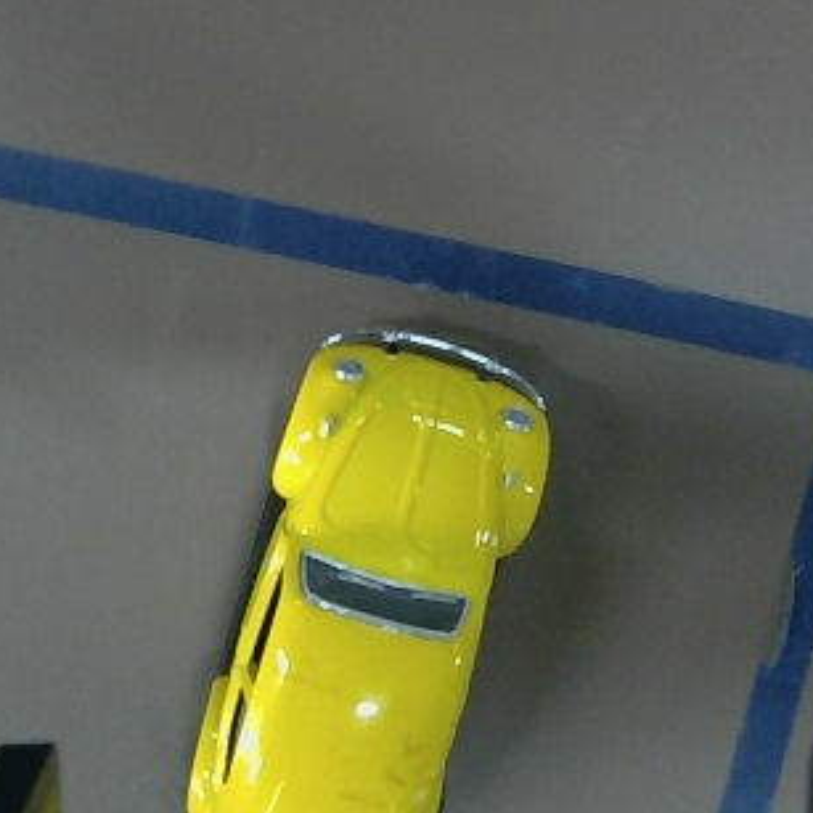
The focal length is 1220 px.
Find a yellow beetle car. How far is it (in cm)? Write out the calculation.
Location: (409, 475)
Edges: (248, 588), (472, 660)
Span in pixels = sqrt((472 - 248)^2 + (660 - 588)^2) = 235 px
True span ≈ 4.2 cm
Distance from the camera = focal length * true span / span in pixels = 1220 * 4.2 / 235 = 21.8 cm
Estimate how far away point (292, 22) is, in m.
0.226
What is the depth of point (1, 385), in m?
0.238
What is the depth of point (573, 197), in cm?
23.1
